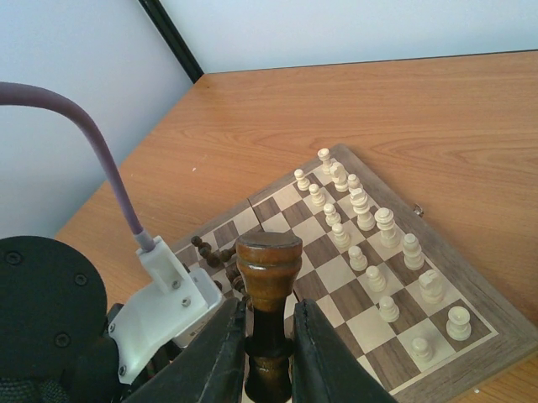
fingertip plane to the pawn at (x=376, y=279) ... 14.7 cm.
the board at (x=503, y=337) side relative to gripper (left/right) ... Right.
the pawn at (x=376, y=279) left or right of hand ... Right.
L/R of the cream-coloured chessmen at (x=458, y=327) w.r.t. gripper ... Right.
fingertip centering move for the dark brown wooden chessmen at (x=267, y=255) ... 0.2 cm to the left / 2.4 cm up.
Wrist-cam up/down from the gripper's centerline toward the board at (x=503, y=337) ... Down.
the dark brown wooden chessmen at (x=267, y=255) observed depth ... 8.1 cm.
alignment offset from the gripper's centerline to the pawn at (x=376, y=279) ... 8.8 cm to the right / 11.6 cm down.
